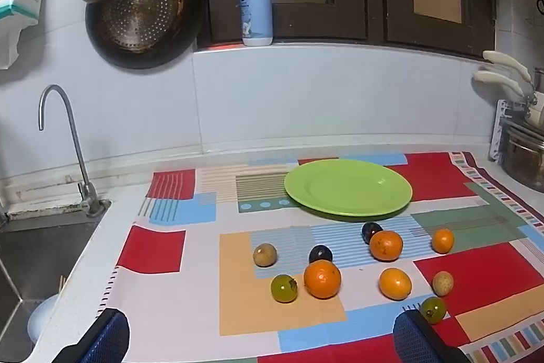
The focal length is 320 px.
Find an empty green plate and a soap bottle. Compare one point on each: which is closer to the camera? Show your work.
Empty green plate: at (348, 186), depth: about 54.3 cm
Soap bottle: at (255, 6), depth: about 48.8 cm
Comparison: 48.8 < 54.3
Answer: soap bottle
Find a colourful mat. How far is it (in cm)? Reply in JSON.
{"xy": [182, 357], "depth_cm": 26.8}
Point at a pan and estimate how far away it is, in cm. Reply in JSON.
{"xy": [144, 12], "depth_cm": 43.2}
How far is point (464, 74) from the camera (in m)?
0.57
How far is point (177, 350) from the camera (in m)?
0.27
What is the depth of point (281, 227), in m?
0.45
